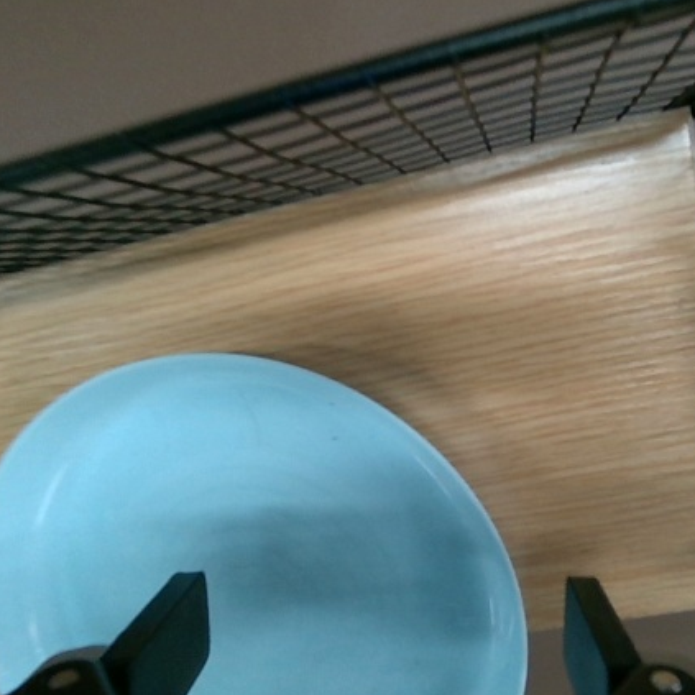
The remaining forward travel before the fingers are even with the light blue plate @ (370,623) is 4.4 centimeters.
Relative to the jaws, the side-to-side position of the light blue plate is 1.0 centimeters to the left.
Judging by the wrist camera, the tool tip reaches alignment with the light blue plate by moving down.
